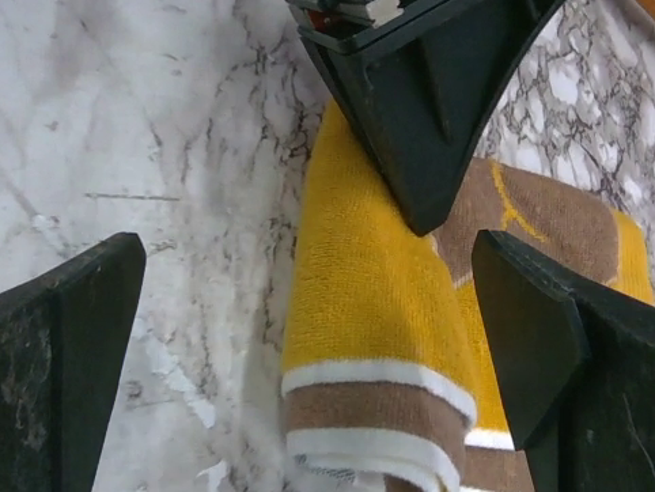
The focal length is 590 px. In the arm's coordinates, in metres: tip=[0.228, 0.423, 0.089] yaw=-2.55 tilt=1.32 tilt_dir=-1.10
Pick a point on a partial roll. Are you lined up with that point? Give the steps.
Partial roll: pixel (394, 317)
Where the gripper would land, going straight down: (226, 297)
Offset right in the image ≈ 0.039 m
Offset up in the image ≈ -0.013 m
Image right, in the arm's axes = (cos(yaw), sin(yaw)) = (cos(-2.55), sin(-2.55)) = (-0.830, -0.558)
Image up, in the arm's axes = (-sin(yaw), cos(yaw)) = (0.558, -0.830)
Move = offset right × image right + offset up × image up = 0.039 × (-0.830, -0.558) + (-0.013) × (0.558, -0.830) = (-0.040, -0.011) m
Target = tip + move = (0.228, 0.423) + (-0.040, -0.011) = (0.188, 0.412) m
Length of the move = √((-0.040)² + (-0.011)²) = 0.041 m
Lined up (within 0.02 m)? 0.041 ≥ 0.02, so no
